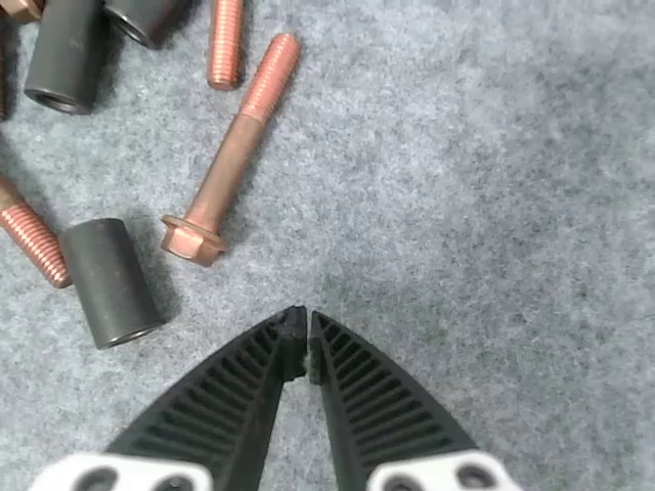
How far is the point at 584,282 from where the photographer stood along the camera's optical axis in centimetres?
13.9

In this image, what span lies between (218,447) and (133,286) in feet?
0.213

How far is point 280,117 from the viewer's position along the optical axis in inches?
5.80

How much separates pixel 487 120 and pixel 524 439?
9.7 cm

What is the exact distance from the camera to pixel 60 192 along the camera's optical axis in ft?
0.482

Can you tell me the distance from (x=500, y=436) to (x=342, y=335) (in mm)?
60

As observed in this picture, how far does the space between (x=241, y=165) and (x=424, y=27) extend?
0.074 meters

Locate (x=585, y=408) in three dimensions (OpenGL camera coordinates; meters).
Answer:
(0.073, -0.048, -0.135)

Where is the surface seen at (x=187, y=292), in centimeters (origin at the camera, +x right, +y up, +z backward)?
(-4.6, -1.4, -14.2)

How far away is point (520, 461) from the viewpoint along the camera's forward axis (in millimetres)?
134

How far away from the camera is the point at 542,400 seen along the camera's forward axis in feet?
0.445

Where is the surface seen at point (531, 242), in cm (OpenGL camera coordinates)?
(5.9, 0.1, -14.1)

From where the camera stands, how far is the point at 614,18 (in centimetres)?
14.7

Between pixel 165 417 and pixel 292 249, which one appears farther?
pixel 292 249

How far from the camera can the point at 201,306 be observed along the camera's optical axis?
0.465ft

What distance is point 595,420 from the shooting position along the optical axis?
13.5cm

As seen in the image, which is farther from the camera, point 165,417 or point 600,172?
point 600,172

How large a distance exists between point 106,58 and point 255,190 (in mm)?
67

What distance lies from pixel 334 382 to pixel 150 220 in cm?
8.2

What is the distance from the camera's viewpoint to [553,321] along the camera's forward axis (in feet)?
0.453
